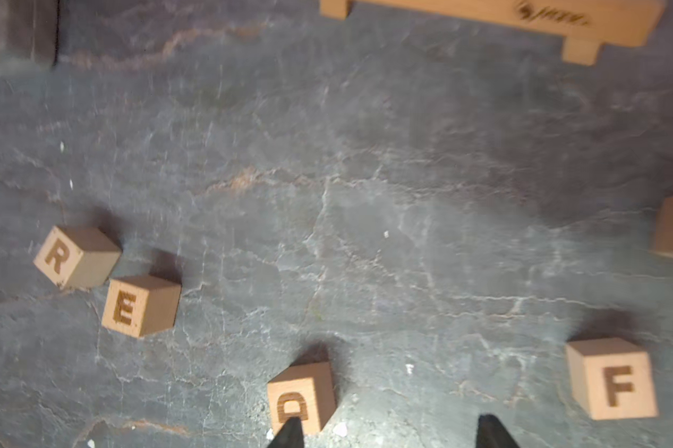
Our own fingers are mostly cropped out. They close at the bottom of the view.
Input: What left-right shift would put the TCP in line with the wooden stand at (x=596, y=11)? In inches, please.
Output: right 3.6
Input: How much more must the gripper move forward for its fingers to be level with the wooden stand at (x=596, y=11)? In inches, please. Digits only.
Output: 4.9
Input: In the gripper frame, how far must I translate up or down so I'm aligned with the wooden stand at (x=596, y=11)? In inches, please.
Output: up 4.0
